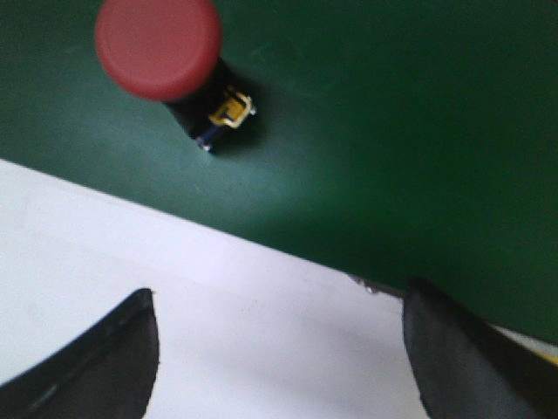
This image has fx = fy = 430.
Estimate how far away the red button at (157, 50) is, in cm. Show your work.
Physical size ≈ 3.1 cm
Edge pixels: (97, 50), (220, 50)
Size in pixels = 220 - 97 = 123 px
Depth = focal length × physical size / size in pixels = 430 × 3.1 / 123 = 10.8 cm
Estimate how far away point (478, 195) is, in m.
0.198
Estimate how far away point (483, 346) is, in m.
0.080
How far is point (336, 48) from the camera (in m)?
0.202
